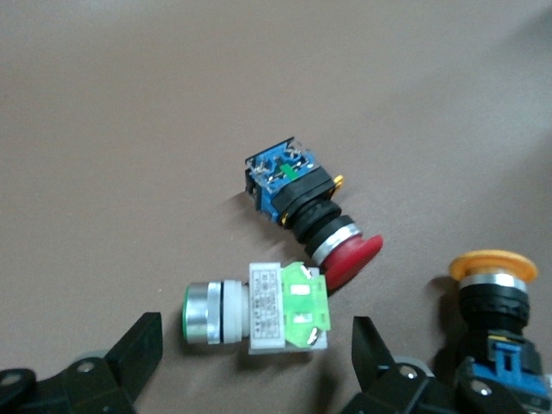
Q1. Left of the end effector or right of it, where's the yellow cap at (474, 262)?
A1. right

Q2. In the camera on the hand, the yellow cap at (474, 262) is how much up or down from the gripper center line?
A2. up 3.6 cm

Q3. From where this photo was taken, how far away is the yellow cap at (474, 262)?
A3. roughly 16.5 cm

